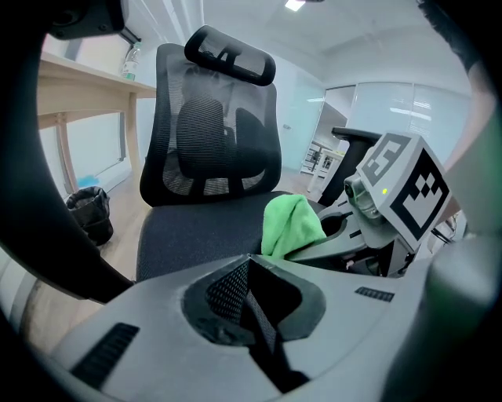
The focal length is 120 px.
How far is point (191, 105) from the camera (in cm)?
25.2
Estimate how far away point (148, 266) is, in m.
0.110
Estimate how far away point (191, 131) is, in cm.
26.2
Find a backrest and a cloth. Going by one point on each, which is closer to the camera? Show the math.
Backrest: pixel (215, 148), depth ~ 31.3 cm
Cloth: pixel (292, 225), depth ~ 12.5 cm
Comparison: 12.5 < 31.3
Closer to the camera: cloth
